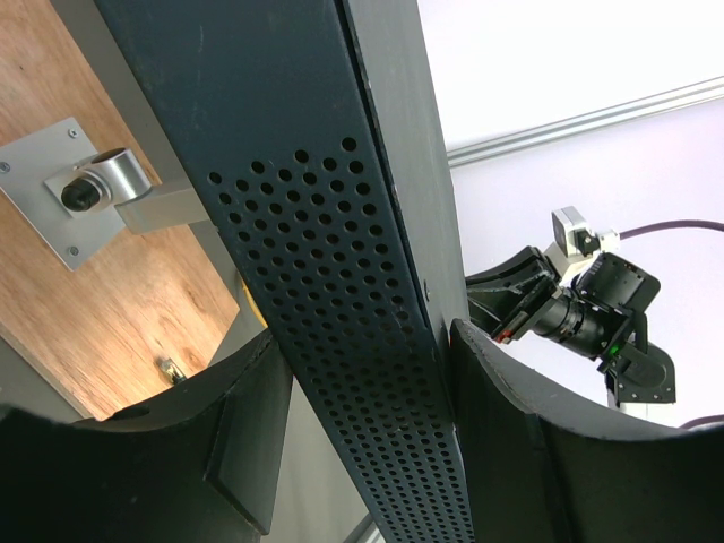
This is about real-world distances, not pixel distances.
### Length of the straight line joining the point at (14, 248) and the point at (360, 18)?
34.8cm

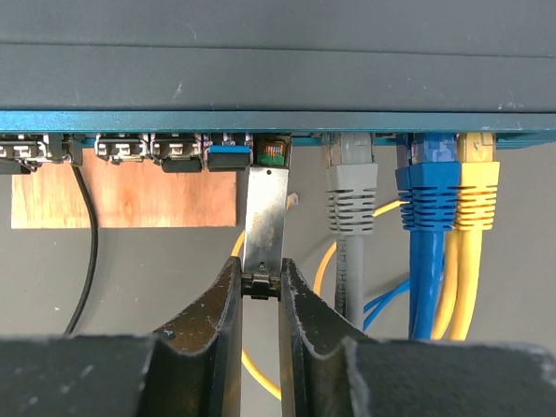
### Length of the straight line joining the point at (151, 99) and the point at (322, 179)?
31.6cm

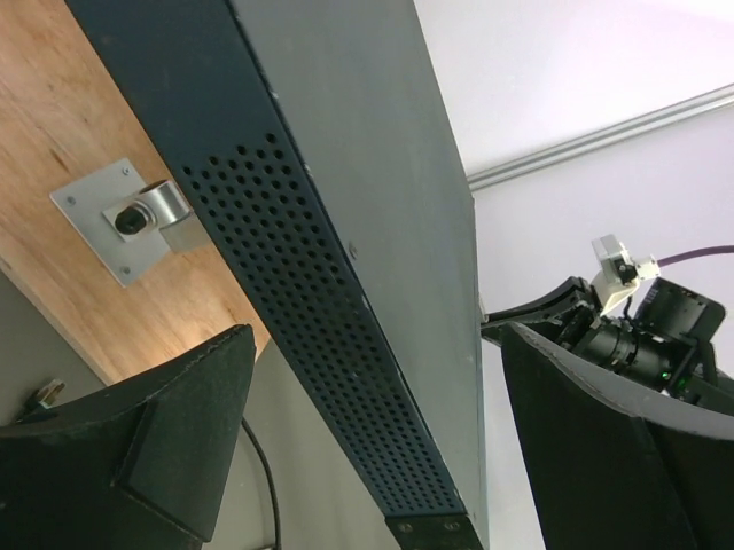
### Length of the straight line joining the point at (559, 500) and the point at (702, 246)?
93.9cm

